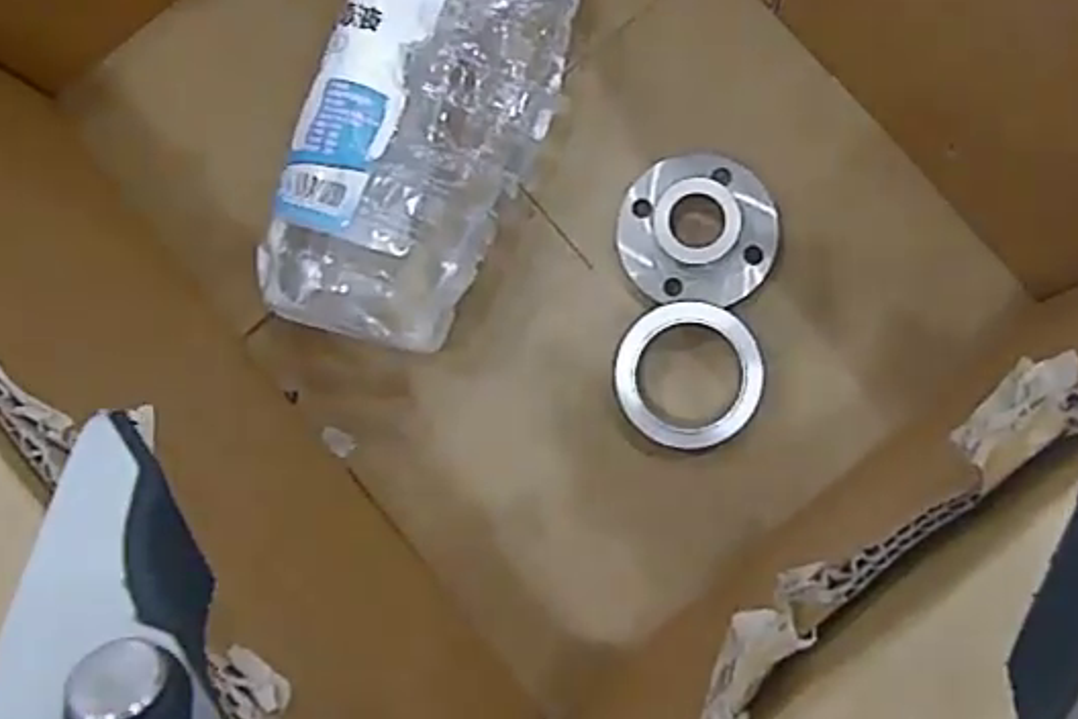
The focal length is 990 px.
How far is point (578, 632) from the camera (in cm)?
34.0
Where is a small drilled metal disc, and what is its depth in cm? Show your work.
Pixel: (740, 254)
Edges: (615, 228), (778, 228)
Apparent span = 778 - 615 = 163 px
Real span ≈ 5.8 cm
Distance from the camera = focal length · real span / apparent span = 990 · 5.8 / 163 = 35.2 cm
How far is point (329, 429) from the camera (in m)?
0.346
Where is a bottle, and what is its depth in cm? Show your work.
Pixel: (439, 74)
Edges: (329, 39), (548, 125)
Apparent span = √((548 - 329)² + (125 - 39)²) = 235 px
Real span ≈ 7.4 cm
Distance from the camera = focal length · real span / apparent span = 990 · 7.4 / 235 = 31.2 cm
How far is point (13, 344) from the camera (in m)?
0.211
